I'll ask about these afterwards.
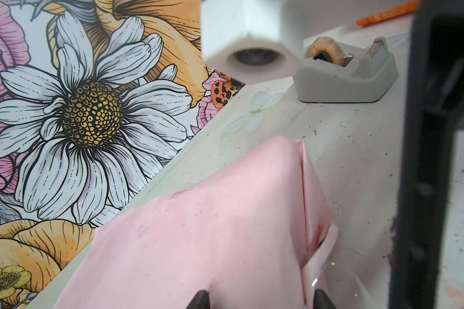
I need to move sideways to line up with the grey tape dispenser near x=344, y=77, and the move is ten centimetres to the right.
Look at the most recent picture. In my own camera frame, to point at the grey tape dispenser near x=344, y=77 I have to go up.
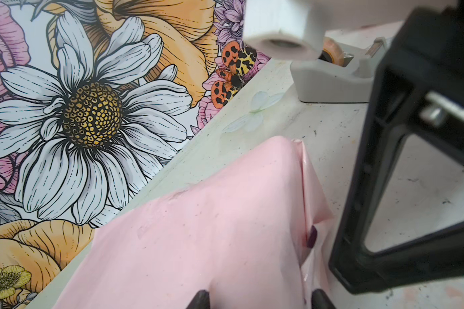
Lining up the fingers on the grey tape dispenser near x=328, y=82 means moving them eight centimetres to the right and six centimetres up.
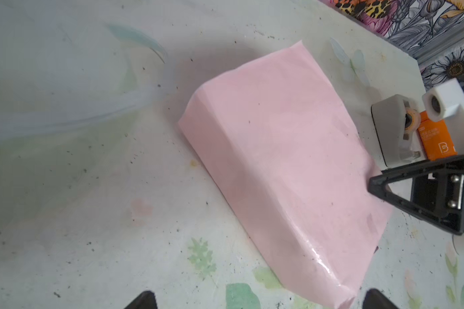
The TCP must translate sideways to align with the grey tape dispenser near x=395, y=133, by twenty-four centimetres to the right.
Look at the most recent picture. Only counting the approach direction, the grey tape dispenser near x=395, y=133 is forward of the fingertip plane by thirty-three centimetres.
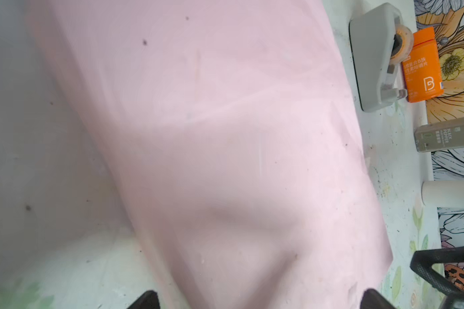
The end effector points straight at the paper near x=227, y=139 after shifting one centimetre to the left and six centimetres up.
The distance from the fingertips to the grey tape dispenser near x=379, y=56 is thirty-one centimetres.
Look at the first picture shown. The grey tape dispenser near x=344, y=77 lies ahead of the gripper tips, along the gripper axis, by twenty-one centimetres.
